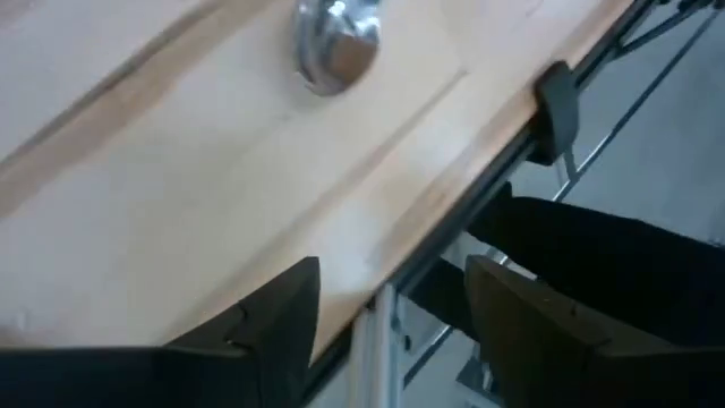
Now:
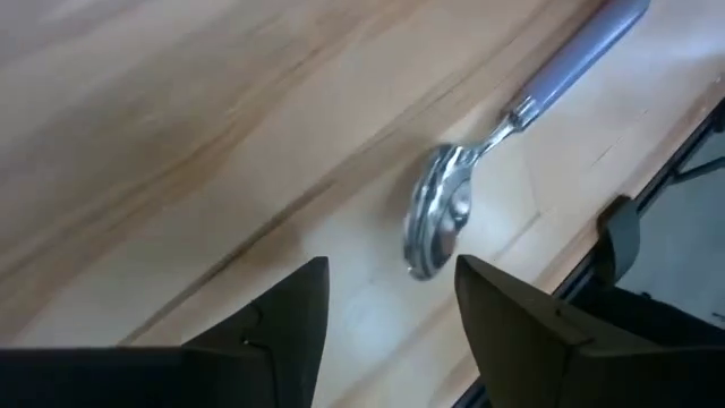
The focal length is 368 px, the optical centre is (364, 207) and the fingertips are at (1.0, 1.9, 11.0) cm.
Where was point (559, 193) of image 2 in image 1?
[486, 51]
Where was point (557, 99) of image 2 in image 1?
out of view
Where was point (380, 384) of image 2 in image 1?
[314, 232]
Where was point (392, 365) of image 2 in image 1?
[324, 211]
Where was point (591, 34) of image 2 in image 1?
out of view
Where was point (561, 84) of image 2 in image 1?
out of view
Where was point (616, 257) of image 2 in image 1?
[555, 130]
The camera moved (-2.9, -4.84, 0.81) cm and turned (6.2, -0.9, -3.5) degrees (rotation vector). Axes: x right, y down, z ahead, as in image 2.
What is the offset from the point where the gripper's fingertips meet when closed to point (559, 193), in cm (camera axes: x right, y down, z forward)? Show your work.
In image 1: (486, 51)
Lens distortion: small
Corrected for the turn = (486, 51) rotated by (-6.2, 0.9, 3.5) degrees = (496, 103)
Shift in y = 103 − 193 = -90 px
Pixels from centre = 103 − 207 = -104 px
Depth = (focal length × move down − pixels from centre × move ahead) ÷ shift = (368 × (-4.84) − (-104) × 0.81) ÷ (-90) = (-1781.12 − (-84.24)) ÷ (-90) = -1696.88 ÷ (-90) = 18.9 cm
Right of the camera = (x − centre x) × depth ÷ focal length = (559 − 364) × 18.9 ÷ 368 = 10.0 cm
Down from the camera = (y − centre y) × depth ÷ focal length = (193 − 207) × 18.9 ÷ 368 = -0.7 cm
Offset = (right, down, depth) − fingertips = (10.0, -0.7, 18.9) − (1.0, 1.9, 11.0) = (9.0, -2.6, 7.9) cm
Between the fingers? no
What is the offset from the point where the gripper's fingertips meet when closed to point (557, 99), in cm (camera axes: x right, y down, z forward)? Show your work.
In image 1: out of view, so can't triangulate
Depth by eye ≈ 14.4 cm
Right of the camera = (x − centre x) × depth ÷ focal length = (557 − 364) × 14.4 ÷ 368 = 7.6 cm
Down from the camera = (y − centre y) × depth ÷ focal length = (99 − 207) × 14.4 ÷ 368 = -4.2 cm
Offset = (right, down, depth) − fingertips = (7.6, -4.2, 14.4) − (1.0, 1.9, 11.0) = (6.6, -6.1, 3.4) cm
Between the fingers? no
